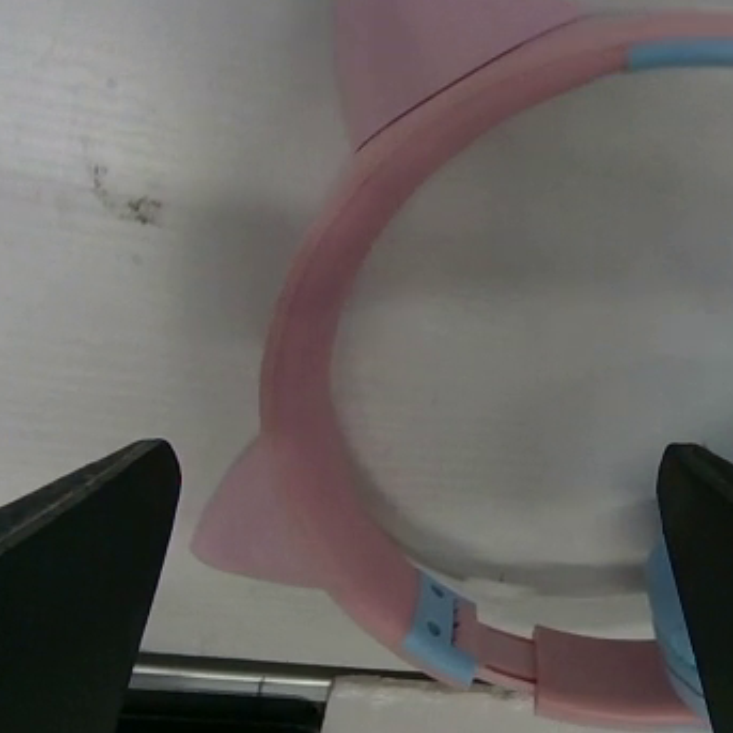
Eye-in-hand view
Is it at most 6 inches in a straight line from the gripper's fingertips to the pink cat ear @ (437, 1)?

yep

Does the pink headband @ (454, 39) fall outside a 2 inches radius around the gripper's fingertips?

yep

